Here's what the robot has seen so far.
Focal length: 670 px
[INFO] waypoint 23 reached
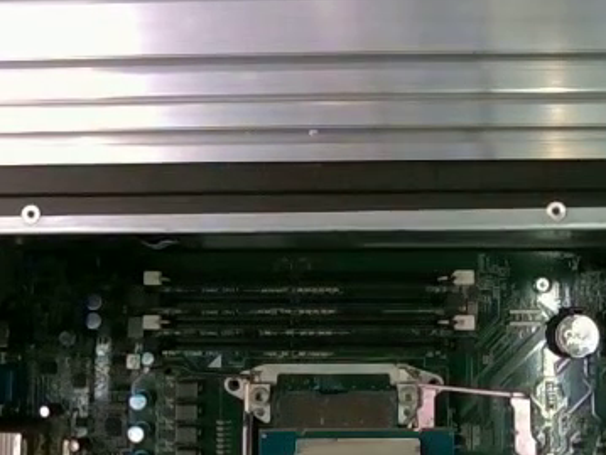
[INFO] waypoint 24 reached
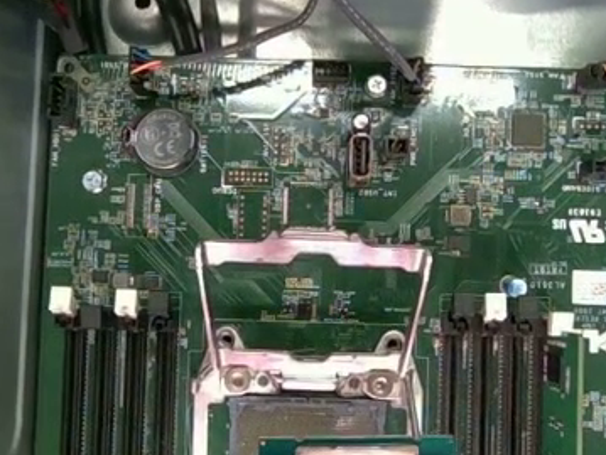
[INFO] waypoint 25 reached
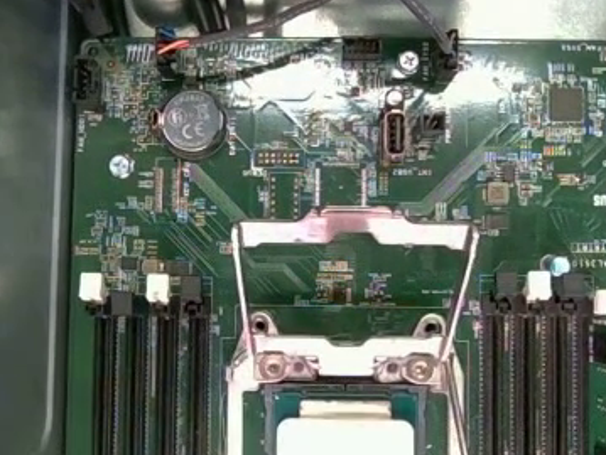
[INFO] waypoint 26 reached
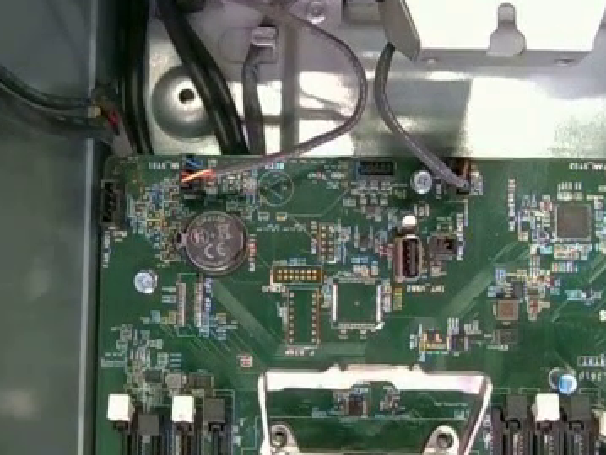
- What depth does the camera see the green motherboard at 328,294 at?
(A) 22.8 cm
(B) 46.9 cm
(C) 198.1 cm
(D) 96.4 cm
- A
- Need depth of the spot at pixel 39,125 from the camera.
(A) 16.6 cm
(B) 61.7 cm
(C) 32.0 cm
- A
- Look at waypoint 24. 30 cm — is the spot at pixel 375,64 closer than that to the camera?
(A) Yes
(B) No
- A
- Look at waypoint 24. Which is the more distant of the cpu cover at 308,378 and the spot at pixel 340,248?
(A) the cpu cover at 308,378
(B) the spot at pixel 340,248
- A
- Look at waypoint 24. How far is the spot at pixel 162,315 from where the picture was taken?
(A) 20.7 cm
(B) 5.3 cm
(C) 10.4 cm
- A
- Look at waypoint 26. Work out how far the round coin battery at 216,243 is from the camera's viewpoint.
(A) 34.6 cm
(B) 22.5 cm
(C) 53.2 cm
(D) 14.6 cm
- B
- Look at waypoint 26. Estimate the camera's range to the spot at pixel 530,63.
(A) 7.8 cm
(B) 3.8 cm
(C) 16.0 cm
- C
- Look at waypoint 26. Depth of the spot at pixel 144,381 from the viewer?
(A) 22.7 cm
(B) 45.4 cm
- A
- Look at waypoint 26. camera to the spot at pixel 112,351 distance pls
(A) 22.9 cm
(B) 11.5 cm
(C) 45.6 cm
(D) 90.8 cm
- A
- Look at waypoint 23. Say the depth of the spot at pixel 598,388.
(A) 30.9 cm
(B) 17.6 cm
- A
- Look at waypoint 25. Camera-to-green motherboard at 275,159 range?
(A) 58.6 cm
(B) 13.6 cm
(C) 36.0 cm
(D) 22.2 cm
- D
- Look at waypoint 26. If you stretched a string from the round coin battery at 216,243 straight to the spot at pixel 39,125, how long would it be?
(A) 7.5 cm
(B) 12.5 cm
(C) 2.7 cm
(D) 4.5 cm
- A
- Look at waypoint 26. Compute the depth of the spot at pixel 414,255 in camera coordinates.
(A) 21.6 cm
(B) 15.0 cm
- A
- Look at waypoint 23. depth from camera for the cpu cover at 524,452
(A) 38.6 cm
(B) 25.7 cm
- B
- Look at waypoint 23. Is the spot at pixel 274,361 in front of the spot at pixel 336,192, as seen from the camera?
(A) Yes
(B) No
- B
